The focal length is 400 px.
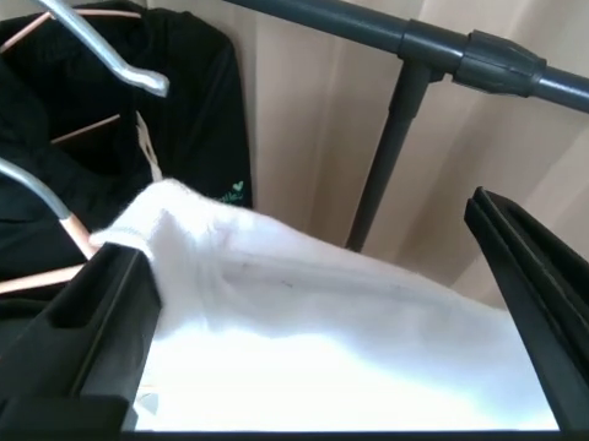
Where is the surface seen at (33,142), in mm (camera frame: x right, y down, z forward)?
(-280, -84, 420)

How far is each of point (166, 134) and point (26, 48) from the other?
21.2 centimetres

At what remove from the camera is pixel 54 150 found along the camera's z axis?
44.2cm

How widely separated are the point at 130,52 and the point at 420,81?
0.353 metres

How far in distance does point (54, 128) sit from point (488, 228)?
19.07 inches

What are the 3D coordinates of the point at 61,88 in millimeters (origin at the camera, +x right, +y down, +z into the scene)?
(-259, -147, 437)

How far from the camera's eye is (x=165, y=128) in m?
0.575

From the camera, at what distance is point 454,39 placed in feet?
0.816

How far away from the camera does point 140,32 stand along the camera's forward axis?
468 millimetres

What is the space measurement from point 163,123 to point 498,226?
52.9 cm

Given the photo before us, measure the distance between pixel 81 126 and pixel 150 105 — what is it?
93 millimetres

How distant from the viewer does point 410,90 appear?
11.07 inches

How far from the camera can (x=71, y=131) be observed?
1.548ft

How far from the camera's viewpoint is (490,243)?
0.129 metres

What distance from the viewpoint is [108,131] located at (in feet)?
1.668

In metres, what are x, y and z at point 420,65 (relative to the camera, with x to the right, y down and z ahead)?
(0.086, -0.106, 0.266)

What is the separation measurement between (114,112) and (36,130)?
106 mm

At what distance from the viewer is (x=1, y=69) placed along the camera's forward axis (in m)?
0.374
